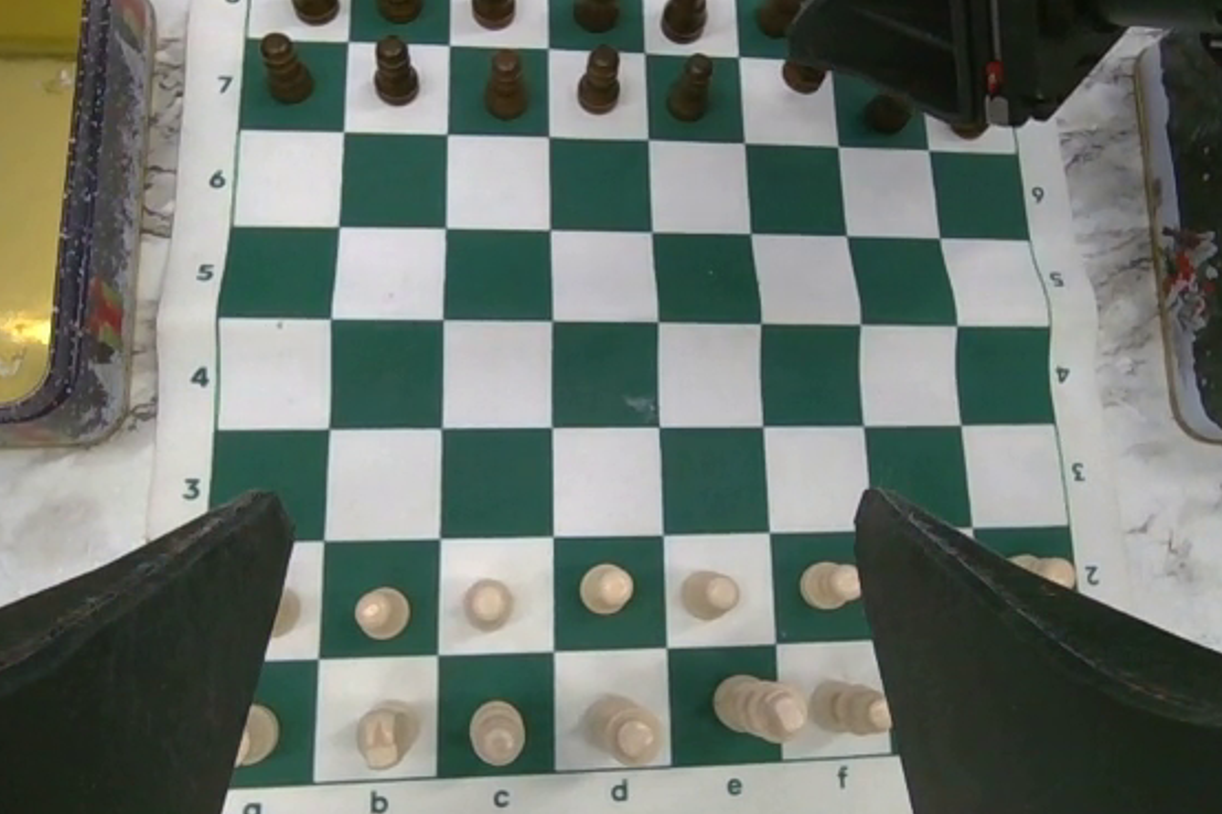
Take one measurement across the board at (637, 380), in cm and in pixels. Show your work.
True span ≈ 33.1 cm
Endpoints: (162, 380), (1092, 380)
Apparent span = 1092 − 162 = 930 px
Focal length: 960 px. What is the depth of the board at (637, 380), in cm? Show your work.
Distance = focal length × true span ÷ apparent span = 960 × 33.1 ÷ 930 = 34.2 cm
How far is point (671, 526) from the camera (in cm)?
32.4
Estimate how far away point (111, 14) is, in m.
0.30
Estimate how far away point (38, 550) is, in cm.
29.8
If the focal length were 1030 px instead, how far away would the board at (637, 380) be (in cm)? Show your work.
Distance = focal length × true span ÷ apparent span = 1030 × 33.1 ÷ 930 = 36.7 cm
